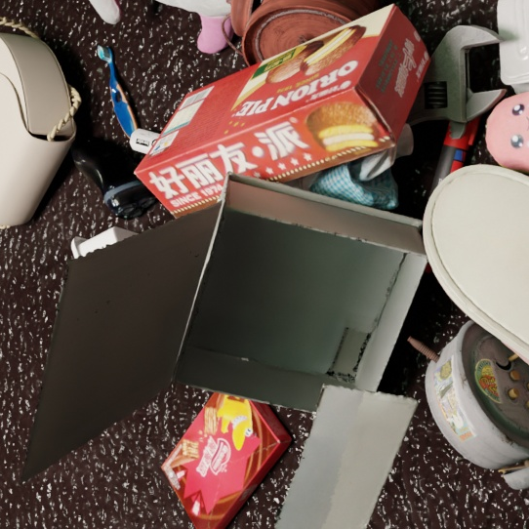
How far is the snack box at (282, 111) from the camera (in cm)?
72.3
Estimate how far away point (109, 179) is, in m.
0.96
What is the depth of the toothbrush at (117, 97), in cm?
101.5
